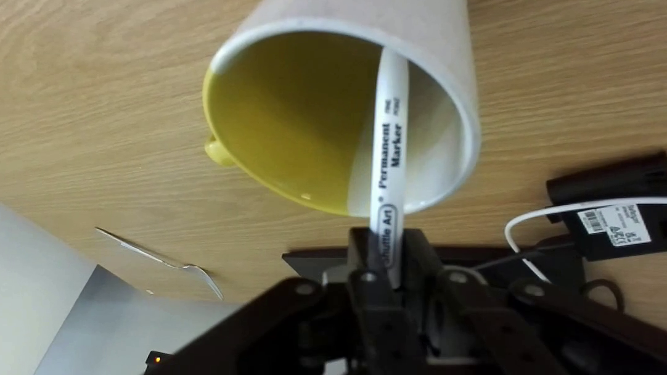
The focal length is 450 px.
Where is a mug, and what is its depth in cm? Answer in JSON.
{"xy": [290, 79], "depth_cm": 21.8}
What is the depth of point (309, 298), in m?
0.116
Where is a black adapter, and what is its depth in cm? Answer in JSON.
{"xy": [616, 230], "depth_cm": 29.7}
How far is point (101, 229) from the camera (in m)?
0.621
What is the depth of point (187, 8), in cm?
26.4
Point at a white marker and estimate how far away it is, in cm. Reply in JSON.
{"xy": [389, 185], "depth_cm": 15.0}
